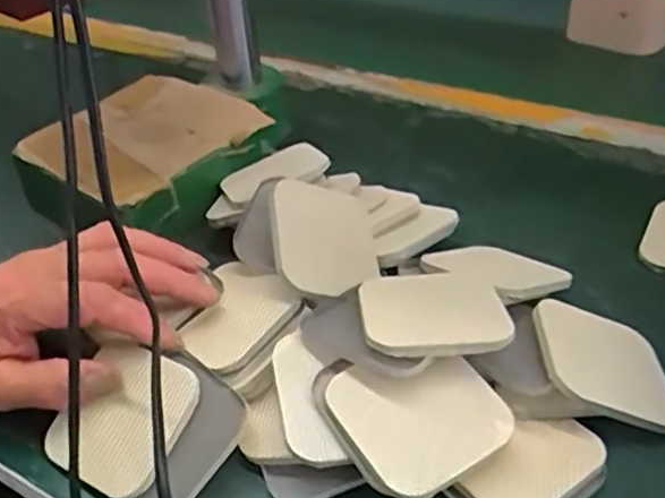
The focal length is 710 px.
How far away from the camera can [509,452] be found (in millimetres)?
311

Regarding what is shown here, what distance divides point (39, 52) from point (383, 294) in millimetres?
569

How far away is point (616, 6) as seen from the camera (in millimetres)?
641

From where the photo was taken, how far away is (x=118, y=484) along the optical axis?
33.0cm

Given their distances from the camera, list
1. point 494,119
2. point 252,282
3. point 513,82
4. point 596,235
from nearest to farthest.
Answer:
point 252,282
point 596,235
point 494,119
point 513,82

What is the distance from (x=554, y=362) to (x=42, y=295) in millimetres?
232

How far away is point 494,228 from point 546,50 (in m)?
0.30

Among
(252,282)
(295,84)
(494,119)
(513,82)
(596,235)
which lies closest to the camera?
(252,282)

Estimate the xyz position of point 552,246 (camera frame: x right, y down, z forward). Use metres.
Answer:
(0.129, -0.002, 0.423)

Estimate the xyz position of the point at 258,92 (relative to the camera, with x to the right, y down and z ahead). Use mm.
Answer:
(-56, -119, 540)

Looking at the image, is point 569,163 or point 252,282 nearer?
point 252,282

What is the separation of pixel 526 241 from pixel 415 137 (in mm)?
151

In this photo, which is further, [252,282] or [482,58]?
[482,58]

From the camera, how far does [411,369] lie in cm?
30.3

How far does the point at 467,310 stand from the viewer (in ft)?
1.09

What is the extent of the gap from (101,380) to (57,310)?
0.04m

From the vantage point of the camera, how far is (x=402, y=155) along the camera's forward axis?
0.53 meters

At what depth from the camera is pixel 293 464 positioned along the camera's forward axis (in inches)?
12.38

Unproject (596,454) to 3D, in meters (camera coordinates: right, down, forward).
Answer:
(0.114, 0.089, 0.310)

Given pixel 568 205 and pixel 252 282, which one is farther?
pixel 568 205

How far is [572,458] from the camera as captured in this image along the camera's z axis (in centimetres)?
30.8

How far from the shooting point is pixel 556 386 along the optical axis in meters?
0.31
